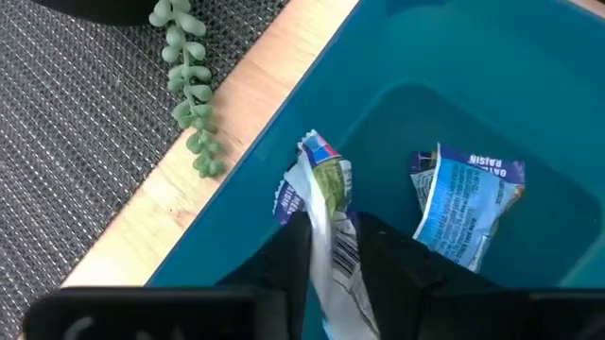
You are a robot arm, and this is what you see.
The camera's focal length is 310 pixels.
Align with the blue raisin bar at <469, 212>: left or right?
right
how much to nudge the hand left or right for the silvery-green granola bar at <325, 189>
4 millimetres to the left
